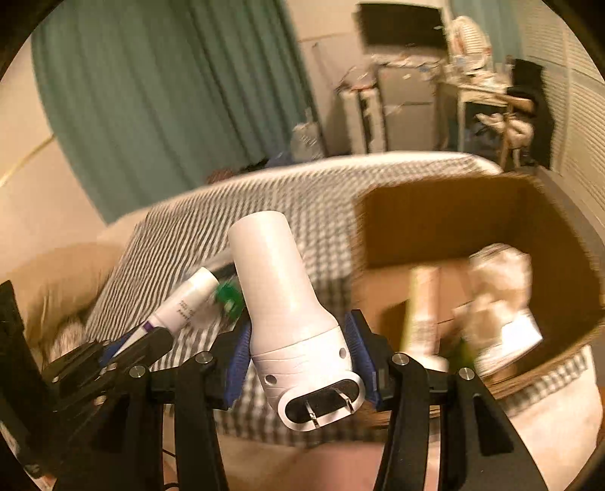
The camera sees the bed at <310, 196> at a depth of 500 mm.
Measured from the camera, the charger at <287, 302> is 97 mm away.
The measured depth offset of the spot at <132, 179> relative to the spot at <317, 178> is 463 mm.
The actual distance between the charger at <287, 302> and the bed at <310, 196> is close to 429 mm.
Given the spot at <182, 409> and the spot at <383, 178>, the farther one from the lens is the spot at <383, 178>.
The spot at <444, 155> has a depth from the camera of 490 mm.
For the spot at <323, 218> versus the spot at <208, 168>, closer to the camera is the spot at <323, 218>.
